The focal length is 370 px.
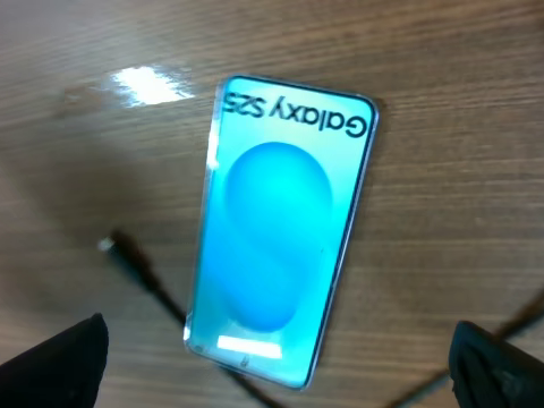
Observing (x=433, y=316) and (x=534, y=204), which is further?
(x=433, y=316)

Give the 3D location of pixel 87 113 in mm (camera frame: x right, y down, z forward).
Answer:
(-97, -47, 194)

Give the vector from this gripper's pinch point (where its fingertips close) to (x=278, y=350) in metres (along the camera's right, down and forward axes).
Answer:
(0.002, 0.037, 0.085)

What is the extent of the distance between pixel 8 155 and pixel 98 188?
0.212ft

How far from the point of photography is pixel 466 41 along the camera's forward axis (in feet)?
0.444

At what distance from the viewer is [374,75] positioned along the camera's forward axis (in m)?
0.148

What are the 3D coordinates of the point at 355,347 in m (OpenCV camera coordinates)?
(0.040, 0.070, 0.177)

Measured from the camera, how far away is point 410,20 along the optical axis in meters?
0.139

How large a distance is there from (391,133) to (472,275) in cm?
6.9

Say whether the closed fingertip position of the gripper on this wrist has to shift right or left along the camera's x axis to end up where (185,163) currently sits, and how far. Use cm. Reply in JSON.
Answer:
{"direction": "left", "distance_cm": 4.4}

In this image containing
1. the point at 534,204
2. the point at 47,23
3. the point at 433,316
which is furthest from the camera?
the point at 47,23

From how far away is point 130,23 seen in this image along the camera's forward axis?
17.5 centimetres

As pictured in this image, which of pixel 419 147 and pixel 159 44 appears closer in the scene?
pixel 419 147

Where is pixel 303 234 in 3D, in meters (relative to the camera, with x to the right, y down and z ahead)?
(0.014, 0.013, 0.163)

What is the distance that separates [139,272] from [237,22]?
0.140 meters

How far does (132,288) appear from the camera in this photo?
0.694ft

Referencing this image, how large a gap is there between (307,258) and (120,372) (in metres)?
0.152

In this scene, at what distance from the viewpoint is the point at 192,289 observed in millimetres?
199

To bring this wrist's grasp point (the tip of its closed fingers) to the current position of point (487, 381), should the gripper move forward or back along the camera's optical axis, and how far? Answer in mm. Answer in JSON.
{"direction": "back", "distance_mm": 17}

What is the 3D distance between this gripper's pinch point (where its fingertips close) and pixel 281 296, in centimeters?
7.8

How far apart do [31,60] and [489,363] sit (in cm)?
24.0

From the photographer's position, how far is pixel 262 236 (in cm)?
17.0

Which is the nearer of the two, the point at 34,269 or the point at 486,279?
the point at 486,279

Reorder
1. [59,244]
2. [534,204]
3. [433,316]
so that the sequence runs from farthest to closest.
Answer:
[59,244]
[433,316]
[534,204]

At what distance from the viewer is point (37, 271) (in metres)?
0.232

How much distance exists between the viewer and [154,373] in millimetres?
222

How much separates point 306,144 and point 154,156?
0.266 feet
